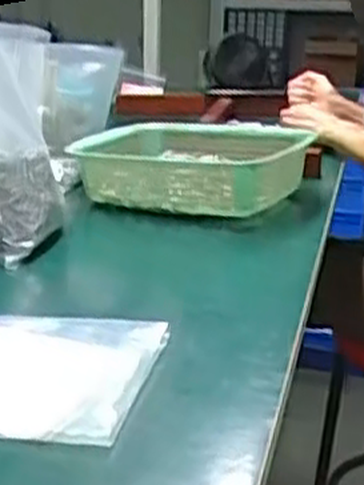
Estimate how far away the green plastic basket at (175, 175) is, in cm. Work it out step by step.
Edges: (66, 153), (307, 153)
Physical size ≈ 31.1 cm
Apparent size = 307 − 66 = 241 px
Focal length ≈ 890 px
Depth = focal length × physical size / apparent size = 890 × 31.1 / 241 = 114.9 cm
